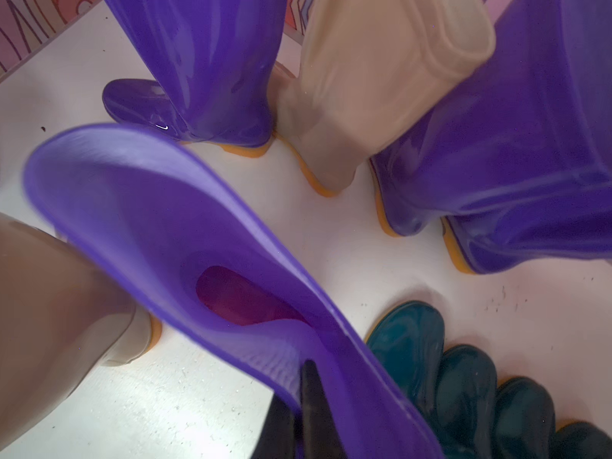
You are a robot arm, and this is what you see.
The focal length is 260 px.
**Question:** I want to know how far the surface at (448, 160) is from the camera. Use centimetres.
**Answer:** 24.5

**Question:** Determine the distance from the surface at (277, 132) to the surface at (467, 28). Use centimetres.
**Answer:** 28.7

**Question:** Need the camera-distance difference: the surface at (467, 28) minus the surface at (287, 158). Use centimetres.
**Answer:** -25.9

